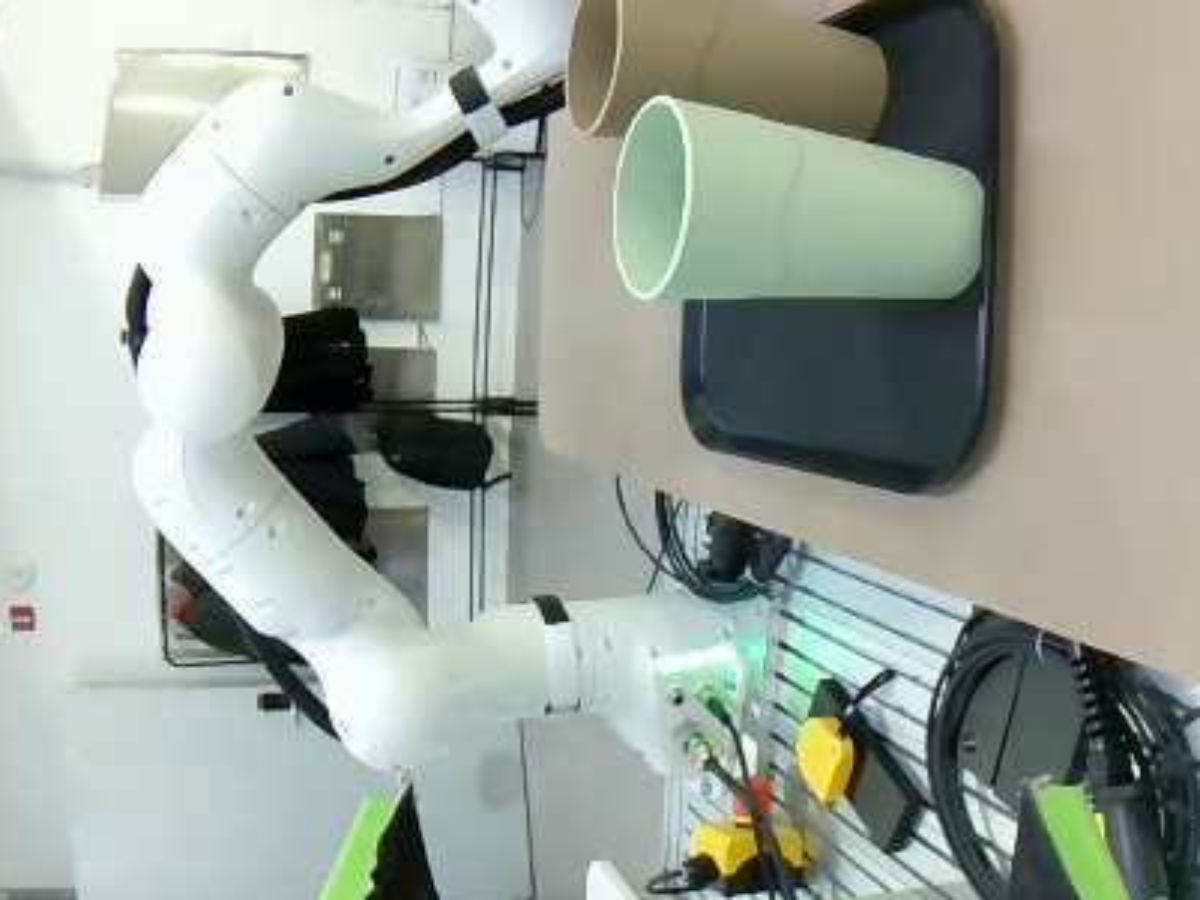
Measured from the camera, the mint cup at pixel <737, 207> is 0.419 m away.
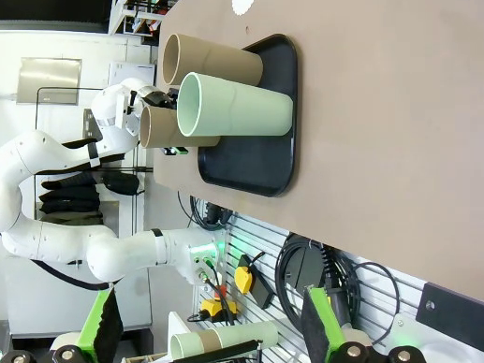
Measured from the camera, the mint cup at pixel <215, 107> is 0.419 m away.
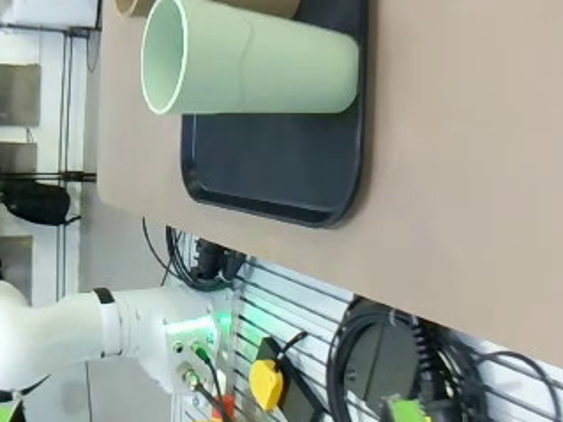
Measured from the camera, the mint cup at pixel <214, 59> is 0.419 m away.
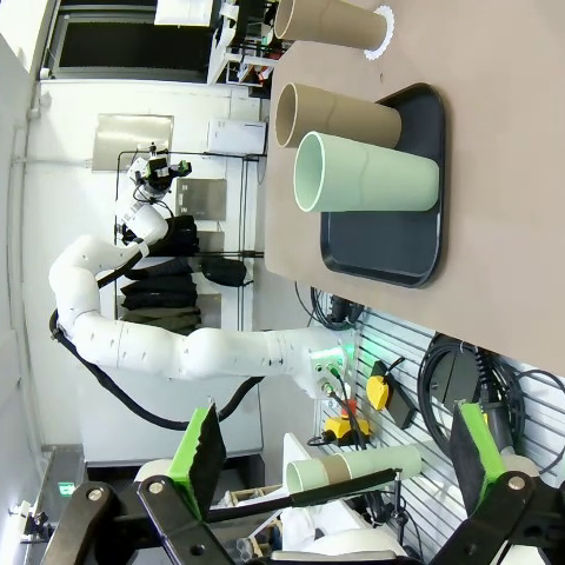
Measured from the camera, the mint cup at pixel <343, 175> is 0.420 m away.
